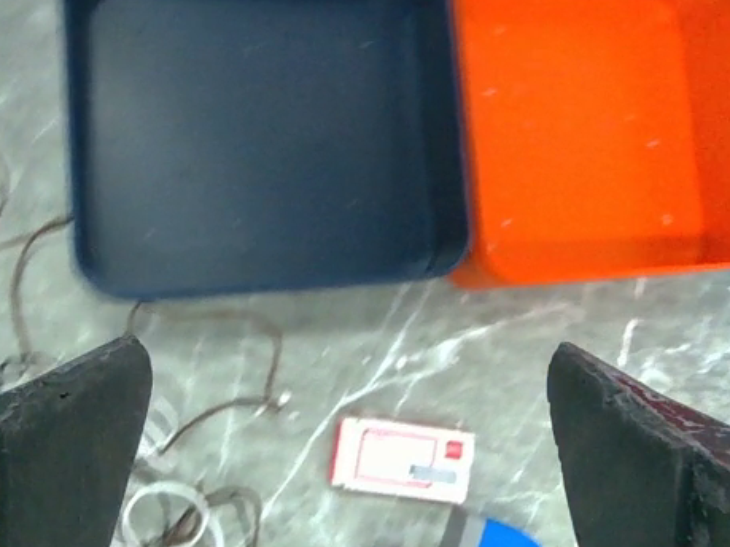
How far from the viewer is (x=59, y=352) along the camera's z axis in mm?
336

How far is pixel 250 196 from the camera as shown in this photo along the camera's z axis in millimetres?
365

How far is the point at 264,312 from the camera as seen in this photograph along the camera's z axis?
36.3 centimetres

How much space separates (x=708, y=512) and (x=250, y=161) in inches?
12.51

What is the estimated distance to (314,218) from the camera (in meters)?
0.373

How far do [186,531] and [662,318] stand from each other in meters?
0.305

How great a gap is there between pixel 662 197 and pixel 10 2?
388mm

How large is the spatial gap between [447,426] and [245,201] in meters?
0.167

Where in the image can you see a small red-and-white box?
(404, 458)

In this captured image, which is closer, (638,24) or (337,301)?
(337,301)

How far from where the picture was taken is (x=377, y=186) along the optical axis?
1.258 ft

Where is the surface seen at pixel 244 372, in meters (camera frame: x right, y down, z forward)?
(-0.062, 0.052, 0.358)

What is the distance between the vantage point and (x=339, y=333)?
1.224 ft

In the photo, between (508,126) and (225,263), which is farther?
(508,126)

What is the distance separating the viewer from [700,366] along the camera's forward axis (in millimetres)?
432

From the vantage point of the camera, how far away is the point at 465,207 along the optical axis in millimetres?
341

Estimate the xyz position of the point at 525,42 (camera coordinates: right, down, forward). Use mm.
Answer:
(98, -141, 416)

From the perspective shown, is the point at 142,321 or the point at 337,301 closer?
the point at 142,321
